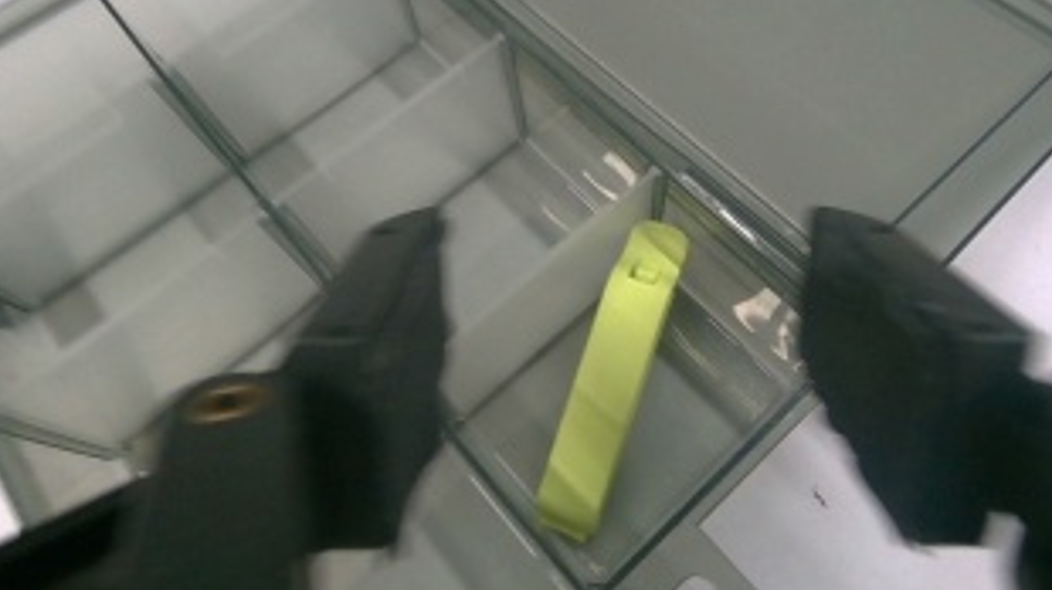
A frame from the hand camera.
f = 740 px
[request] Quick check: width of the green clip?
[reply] 1.3 centimeters.
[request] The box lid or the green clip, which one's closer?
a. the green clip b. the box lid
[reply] a
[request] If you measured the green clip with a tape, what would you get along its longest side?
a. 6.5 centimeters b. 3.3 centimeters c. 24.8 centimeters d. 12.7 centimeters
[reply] a
